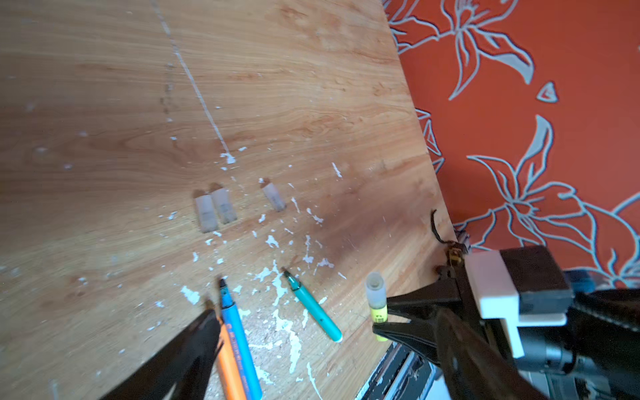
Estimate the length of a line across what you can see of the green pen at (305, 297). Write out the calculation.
True size ≈ 12.5 cm
Edge pixels: (283, 270), (341, 341)
Apparent size = √((341 − 283)² + (341 − 270)²) = 92 px
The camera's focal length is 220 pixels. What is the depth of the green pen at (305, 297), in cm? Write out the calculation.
Depth = focal length × true size / apparent size = 220 × 12.5 / 92 = 29.9 cm
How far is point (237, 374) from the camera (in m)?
0.22
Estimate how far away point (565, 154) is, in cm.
51.0
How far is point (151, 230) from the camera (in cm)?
20.8
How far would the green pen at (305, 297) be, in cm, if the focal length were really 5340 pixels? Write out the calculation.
Depth = focal length × true size / apparent size = 5340 × 12.5 / 92 = 725.5 cm
